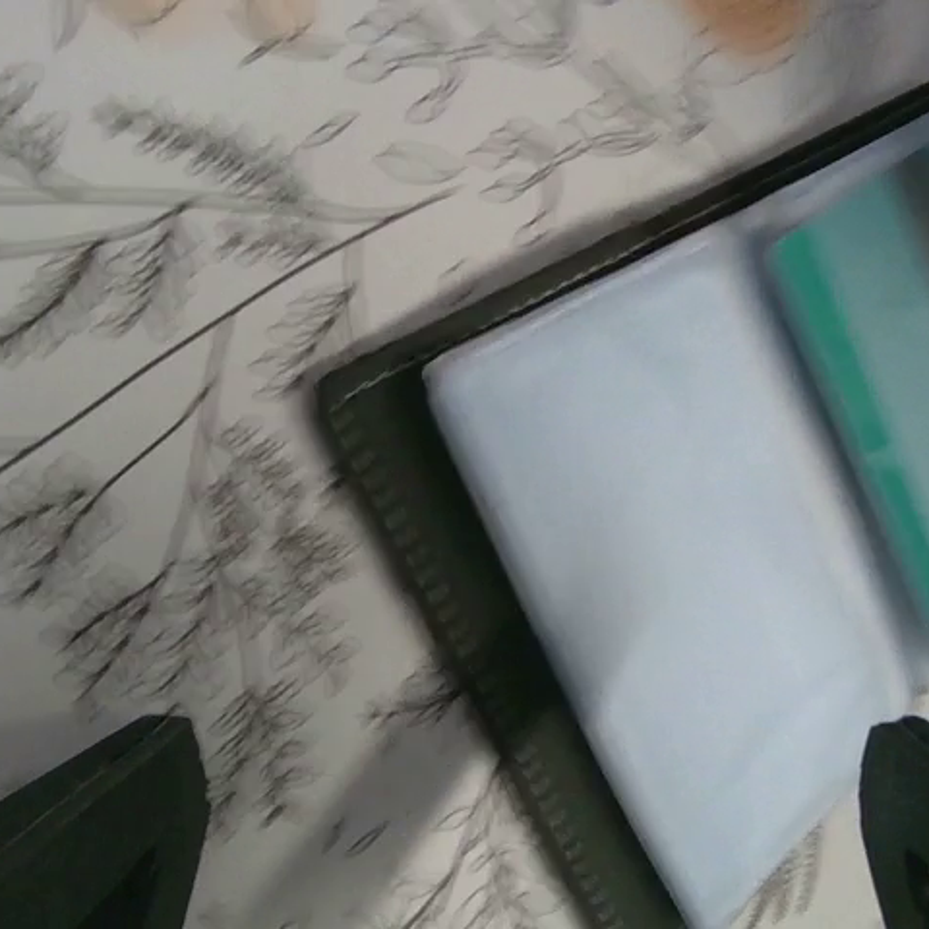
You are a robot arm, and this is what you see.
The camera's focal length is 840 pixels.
To line the tool tip up with the teal credit card at (904, 304), do you move up or down in the image? Answer: up
How far is the teal credit card at (904, 304) from me, looking through this camera? Answer: 5.8 inches
Should the end effector go left or right so it's aligned with the teal credit card at (904, 304)? Answer: right
